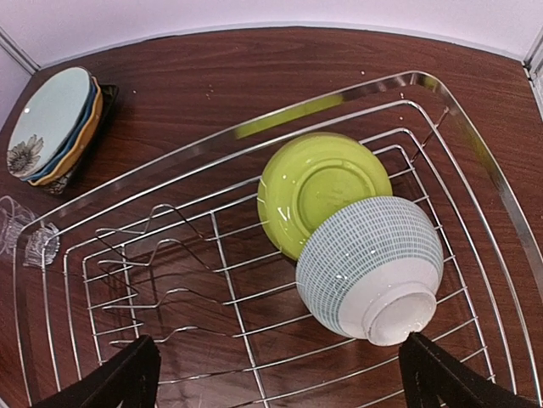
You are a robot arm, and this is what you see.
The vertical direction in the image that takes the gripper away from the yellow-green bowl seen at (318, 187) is down.
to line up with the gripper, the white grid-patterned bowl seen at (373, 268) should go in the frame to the left.
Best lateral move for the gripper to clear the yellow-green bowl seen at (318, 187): left.
